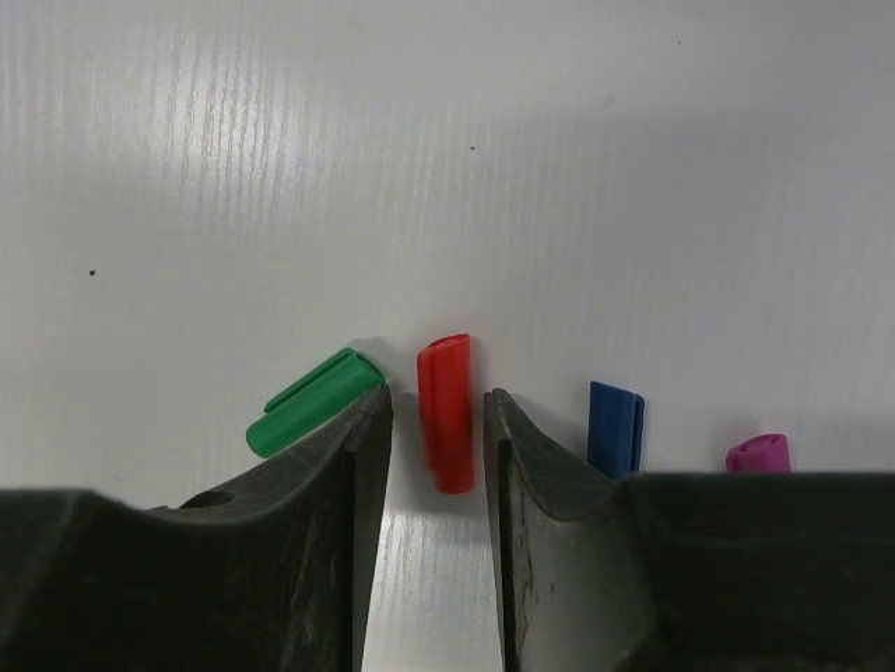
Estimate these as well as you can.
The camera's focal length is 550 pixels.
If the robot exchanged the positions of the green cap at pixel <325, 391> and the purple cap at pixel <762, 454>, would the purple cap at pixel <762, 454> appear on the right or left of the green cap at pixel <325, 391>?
left
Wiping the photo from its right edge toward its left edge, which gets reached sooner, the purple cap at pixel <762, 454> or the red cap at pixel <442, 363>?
the purple cap
